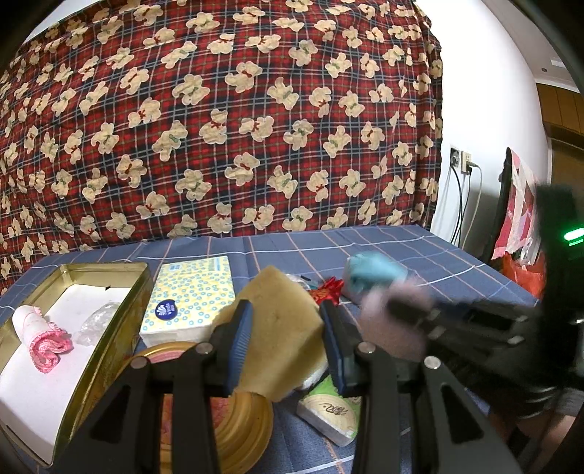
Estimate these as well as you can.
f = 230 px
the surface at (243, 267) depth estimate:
37.2 cm
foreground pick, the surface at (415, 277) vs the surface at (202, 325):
The surface at (202, 325)
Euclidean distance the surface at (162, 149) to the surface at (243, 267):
29.2 cm
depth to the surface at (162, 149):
36.9 cm
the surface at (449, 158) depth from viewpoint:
61.4 cm
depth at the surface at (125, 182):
36.8 cm
